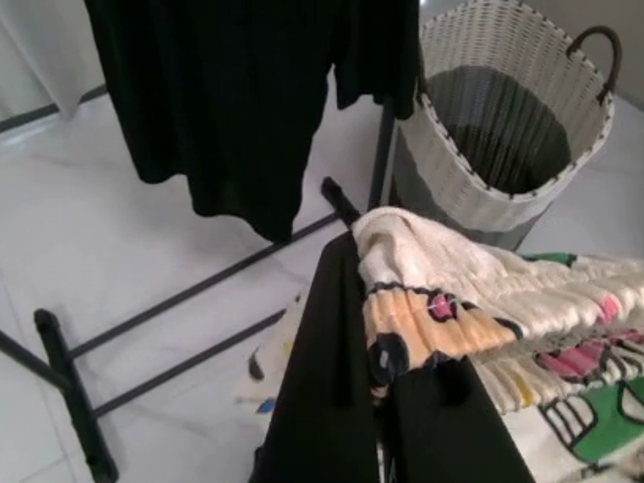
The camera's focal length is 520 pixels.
1. How far away from the viewer does the point at (640,181) sit (millimetres)? No need to be exact. Format: JSON
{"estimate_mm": 1397}
2. The point at (70,398) is how far from the camera (millimetres)? No need to be exact. Format: JSON
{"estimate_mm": 971}
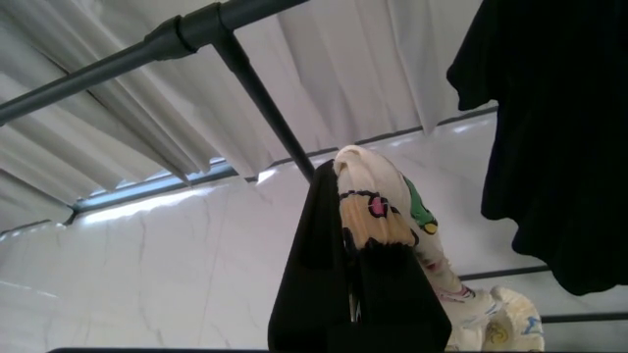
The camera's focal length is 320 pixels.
3. How far away from the viewer does the point at (253,158) sit (millimetres)? No need to be exact. Format: JSON
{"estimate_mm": 1669}
4. The point at (73,124) is how far from the camera (millimetres)? No need to be exact. Format: JSON
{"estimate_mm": 1502}
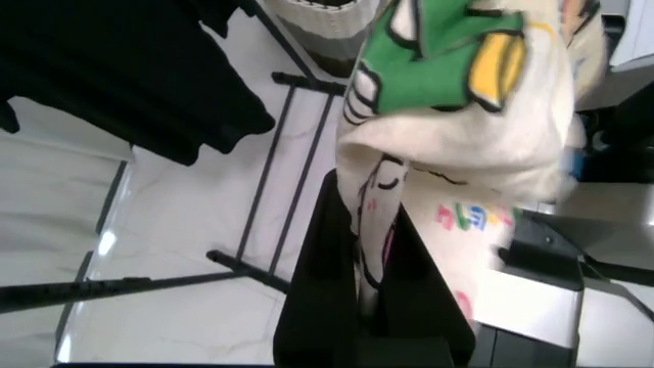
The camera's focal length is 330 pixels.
5. How far away from the viewer does the point at (249,29) sit (millimetres)? No need to be exact. Format: JSON
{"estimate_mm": 1398}
6. The point at (159,336) is how far from the camera (millimetres)? No need to be exact. Format: JSON
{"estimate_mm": 1255}
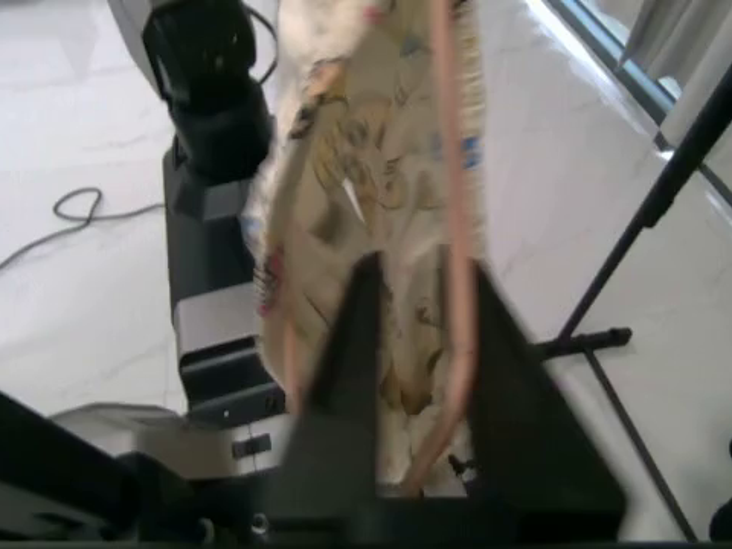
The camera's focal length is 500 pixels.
7. How far away from the viewer does the point at (618,157) sit (millimetres)? No need to be exact. Format: JSON
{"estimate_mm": 1661}
8. The point at (598,421) is how far from the camera (millimetres)? No need to be exact. Format: JSON
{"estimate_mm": 1100}
